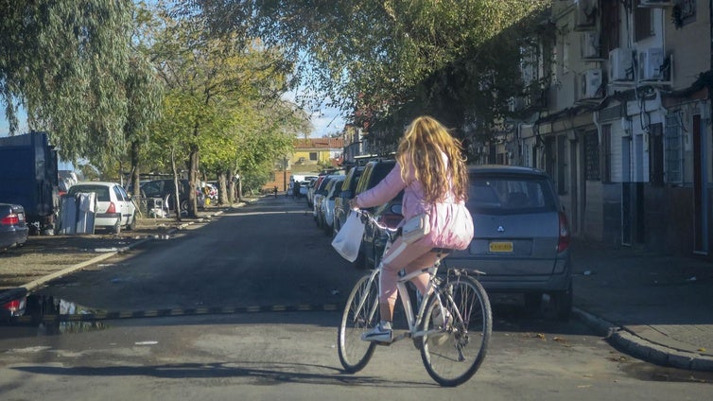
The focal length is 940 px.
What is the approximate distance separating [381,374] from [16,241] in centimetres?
1378

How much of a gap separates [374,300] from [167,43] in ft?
89.4

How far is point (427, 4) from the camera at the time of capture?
17.6 meters

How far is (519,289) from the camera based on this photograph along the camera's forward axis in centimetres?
1016

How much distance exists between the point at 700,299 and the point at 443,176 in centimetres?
630

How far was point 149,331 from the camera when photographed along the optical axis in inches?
383

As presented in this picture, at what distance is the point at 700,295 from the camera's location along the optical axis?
39.4 feet

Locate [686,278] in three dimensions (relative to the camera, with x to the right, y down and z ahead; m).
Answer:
(4.85, 1.15, 13.77)

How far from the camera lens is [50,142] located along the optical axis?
2706 cm

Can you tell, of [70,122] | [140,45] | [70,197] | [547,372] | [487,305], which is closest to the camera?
[487,305]

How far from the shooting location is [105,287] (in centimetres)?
1404

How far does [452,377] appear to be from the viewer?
6.80m

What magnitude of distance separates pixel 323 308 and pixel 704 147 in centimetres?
832

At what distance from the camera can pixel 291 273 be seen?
1545cm

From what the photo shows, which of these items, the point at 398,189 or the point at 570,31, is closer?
the point at 398,189

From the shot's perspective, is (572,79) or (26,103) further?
(572,79)

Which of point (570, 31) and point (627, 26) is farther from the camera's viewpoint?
point (570, 31)

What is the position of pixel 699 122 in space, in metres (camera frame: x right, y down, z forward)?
(6.02, -1.37, 16.48)

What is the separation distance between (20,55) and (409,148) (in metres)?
12.4

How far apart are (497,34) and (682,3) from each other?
13.4ft

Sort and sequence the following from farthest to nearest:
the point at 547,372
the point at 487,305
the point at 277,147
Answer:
1. the point at 277,147
2. the point at 547,372
3. the point at 487,305

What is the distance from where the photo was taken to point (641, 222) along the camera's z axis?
19375 mm

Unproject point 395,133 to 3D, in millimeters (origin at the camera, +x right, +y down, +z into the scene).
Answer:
(853, -1449, 20391)
